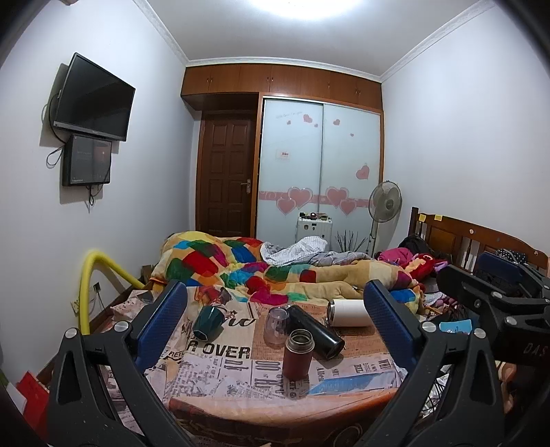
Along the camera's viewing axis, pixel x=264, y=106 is 221.9 cm out.
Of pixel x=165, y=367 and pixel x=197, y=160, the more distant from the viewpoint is pixel x=197, y=160.
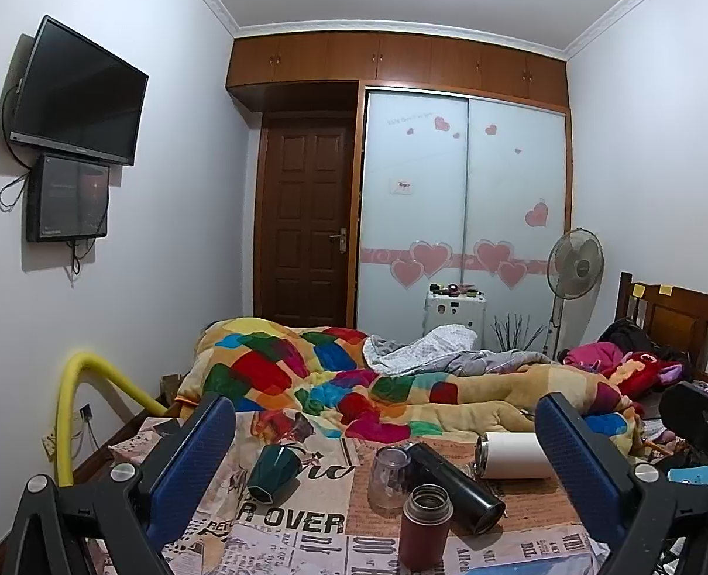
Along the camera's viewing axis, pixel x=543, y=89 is 208.8 cm out.
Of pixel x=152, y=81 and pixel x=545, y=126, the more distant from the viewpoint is pixel x=545, y=126.
